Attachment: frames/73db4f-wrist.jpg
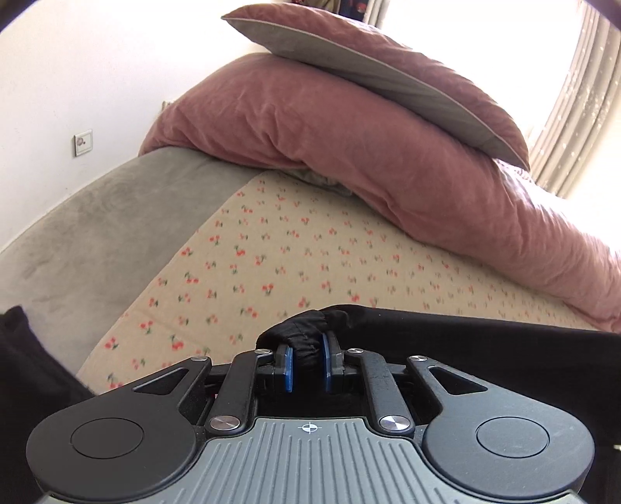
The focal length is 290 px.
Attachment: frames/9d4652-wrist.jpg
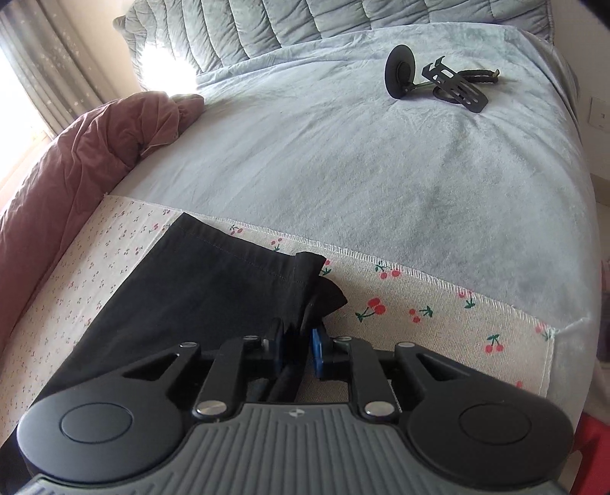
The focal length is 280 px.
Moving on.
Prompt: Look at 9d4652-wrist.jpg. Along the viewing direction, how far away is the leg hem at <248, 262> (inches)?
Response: Estimated at 8 inches.

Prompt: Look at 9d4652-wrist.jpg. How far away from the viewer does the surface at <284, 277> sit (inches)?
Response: 7 inches from the camera.

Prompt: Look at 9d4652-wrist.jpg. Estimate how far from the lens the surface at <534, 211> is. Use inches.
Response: The camera is 6 inches from the surface at <534, 211>.

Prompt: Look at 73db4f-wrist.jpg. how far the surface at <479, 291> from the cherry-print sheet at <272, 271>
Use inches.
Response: Best guess: 14 inches.

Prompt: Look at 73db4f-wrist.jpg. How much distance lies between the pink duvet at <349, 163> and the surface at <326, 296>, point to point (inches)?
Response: About 9 inches, straight-line.

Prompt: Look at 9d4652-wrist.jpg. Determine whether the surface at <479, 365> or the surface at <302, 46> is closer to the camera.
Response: That would be the surface at <479, 365>.

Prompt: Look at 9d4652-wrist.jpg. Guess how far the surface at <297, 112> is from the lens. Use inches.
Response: Maybe 15 inches.

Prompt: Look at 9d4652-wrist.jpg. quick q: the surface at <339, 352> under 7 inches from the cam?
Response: Yes

